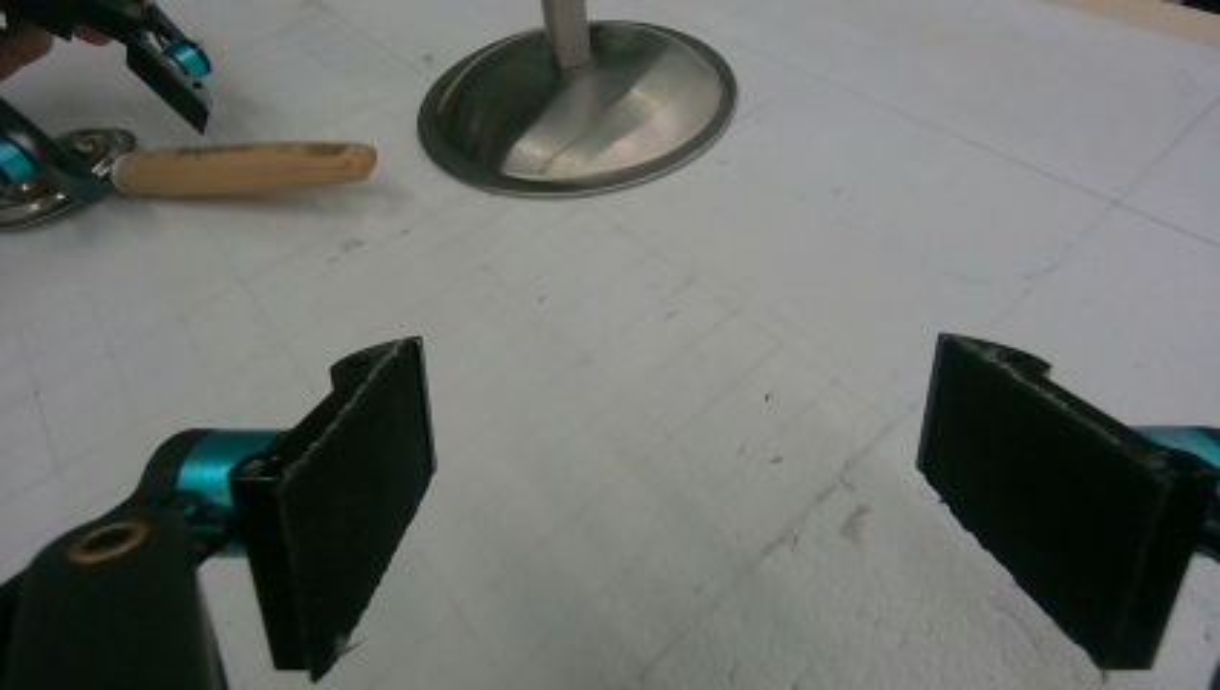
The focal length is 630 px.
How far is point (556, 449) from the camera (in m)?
0.175
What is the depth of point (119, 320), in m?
0.224
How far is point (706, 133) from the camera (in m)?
0.260
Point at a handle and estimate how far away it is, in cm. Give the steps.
Location: (243, 168)
Edge pixels: (243, 144), (245, 193)
Apparent size = √((245 - 243)² + (193 - 144)²) = 49 px
Actual size ≈ 1.9 cm
Distance = focal length × actual size / apparent size = 630 × 1.9 / 49 = 24.4 cm
